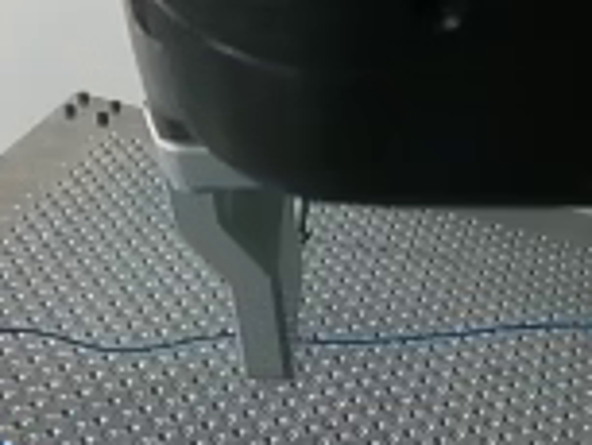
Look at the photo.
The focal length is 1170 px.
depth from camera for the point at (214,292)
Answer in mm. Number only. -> 847
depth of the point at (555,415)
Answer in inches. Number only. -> 30.2
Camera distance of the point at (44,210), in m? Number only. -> 0.919
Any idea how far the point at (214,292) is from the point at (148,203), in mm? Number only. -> 132
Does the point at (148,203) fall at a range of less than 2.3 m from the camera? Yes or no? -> Yes
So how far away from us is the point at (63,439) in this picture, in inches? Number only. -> 27.3
